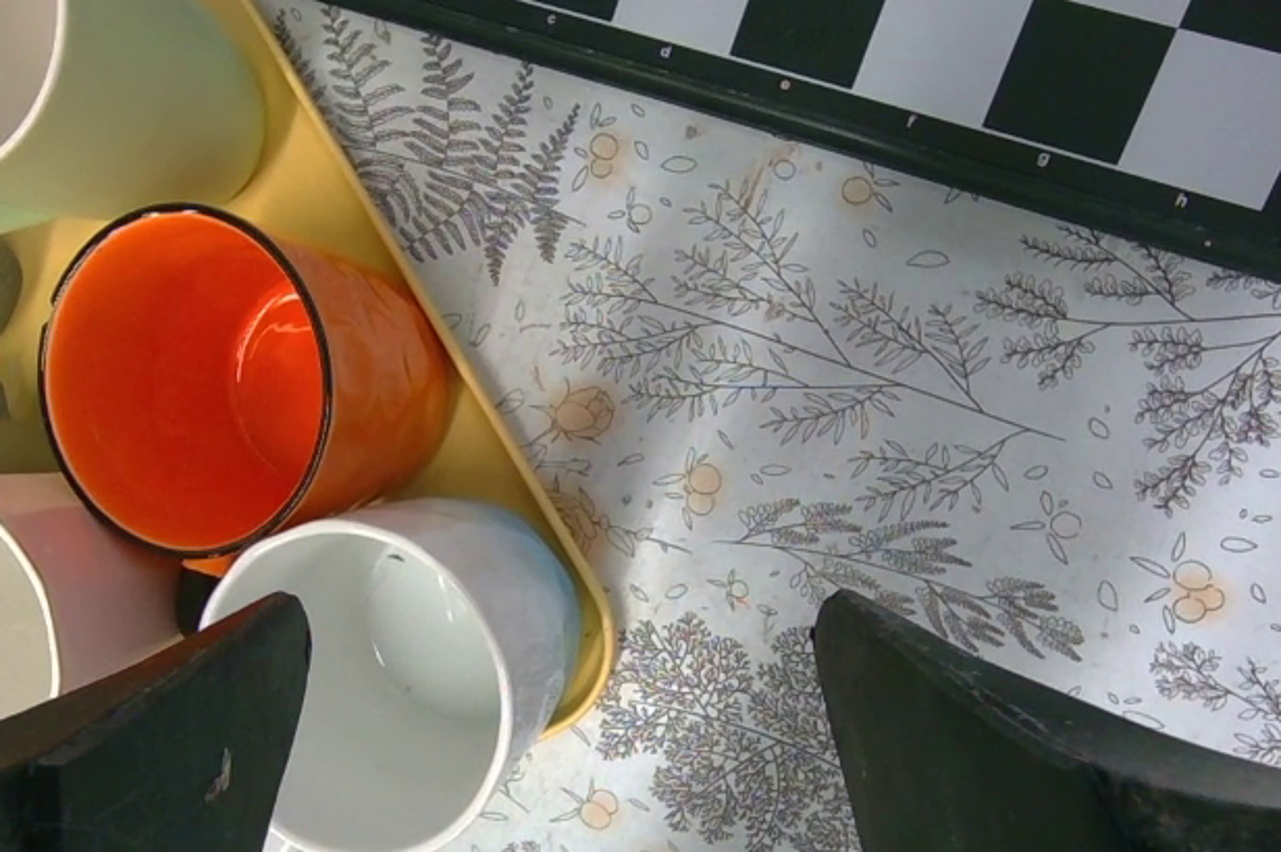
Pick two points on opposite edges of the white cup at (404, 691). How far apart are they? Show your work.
Actual size ~ 8.4 cm
Endpoints: (370, 509), (434, 848)
Size in pixels = sqrt((434 - 370)**2 + (848 - 509)**2) = 345 px
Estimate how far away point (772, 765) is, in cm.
29.0
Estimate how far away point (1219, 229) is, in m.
0.228
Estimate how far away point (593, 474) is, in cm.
29.4
